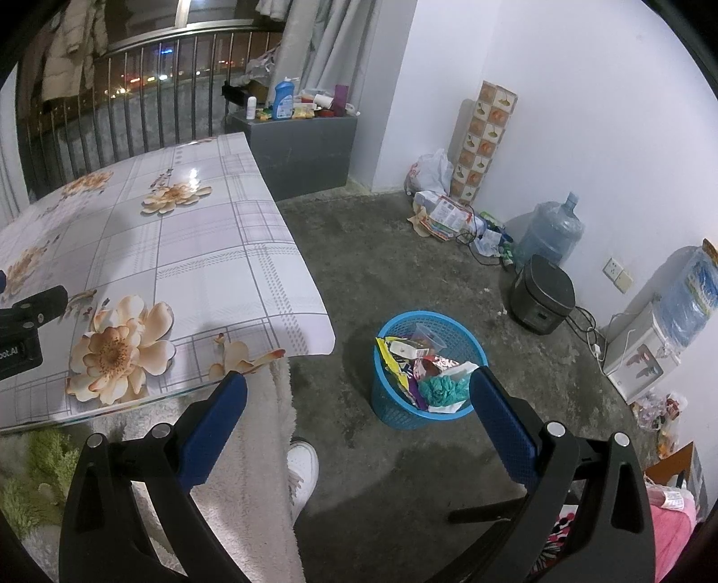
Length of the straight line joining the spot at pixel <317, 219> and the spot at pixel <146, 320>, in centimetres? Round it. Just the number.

104

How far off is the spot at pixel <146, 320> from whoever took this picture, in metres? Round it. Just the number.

0.18

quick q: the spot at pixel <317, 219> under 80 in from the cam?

yes

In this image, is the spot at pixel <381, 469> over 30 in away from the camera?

no

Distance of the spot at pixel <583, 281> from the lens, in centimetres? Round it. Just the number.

105

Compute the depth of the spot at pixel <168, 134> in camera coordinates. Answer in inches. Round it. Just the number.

63

